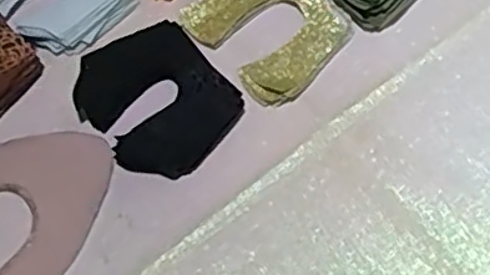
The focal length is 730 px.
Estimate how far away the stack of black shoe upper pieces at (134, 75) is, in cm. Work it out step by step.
Edges: (89, 52), (195, 169)
True size ≈ 15.6 cm
Apparent size = √((195 − 89)² + (169 − 52)²) = 158 px
Depth = focal length × true size ÷ apparent size = 730 × 15.6 ÷ 158 = 72.1 cm
